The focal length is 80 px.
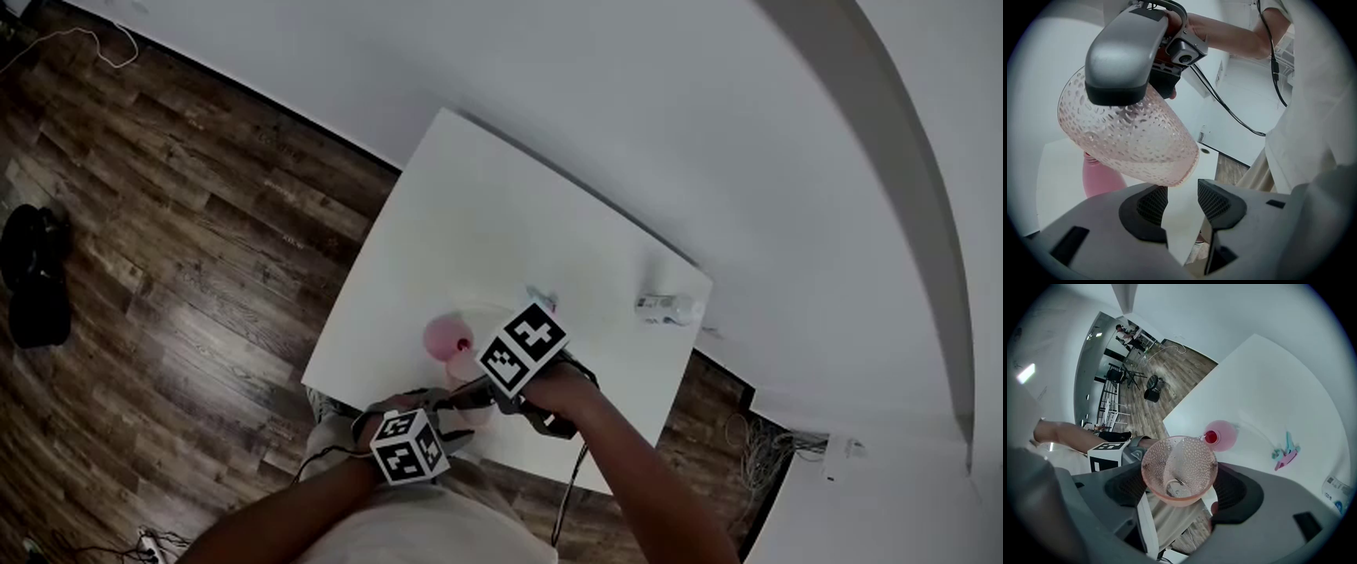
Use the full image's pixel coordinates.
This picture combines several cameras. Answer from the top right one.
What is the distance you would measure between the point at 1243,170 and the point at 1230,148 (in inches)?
28.59

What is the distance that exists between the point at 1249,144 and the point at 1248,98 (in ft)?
4.182

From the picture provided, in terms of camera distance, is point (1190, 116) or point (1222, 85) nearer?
point (1190, 116)

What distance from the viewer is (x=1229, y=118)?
2.071 meters

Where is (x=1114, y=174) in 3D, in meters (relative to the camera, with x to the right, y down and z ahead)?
(-0.102, 0.051, 0.097)

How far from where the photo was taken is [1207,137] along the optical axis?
2.429 m

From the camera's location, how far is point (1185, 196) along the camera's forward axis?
215mm

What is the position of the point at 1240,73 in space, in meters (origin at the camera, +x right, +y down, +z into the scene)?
(1.650, -1.917, 1.690)

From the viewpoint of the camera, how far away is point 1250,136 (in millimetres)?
1900

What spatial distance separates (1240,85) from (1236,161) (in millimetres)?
2222

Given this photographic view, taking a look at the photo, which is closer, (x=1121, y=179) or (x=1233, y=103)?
(x=1121, y=179)

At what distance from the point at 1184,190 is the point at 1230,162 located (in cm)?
234.1

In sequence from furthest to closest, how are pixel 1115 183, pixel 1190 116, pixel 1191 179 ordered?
pixel 1190 116
pixel 1191 179
pixel 1115 183

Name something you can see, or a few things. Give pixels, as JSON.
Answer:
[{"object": "pink narrow-necked container", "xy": [1099, 178]}, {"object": "cup", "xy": [1129, 137]}]

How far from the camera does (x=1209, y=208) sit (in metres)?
0.085

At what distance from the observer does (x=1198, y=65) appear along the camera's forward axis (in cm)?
69.5

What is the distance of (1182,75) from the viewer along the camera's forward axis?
0.805 meters

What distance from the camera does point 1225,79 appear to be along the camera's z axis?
6.313 ft
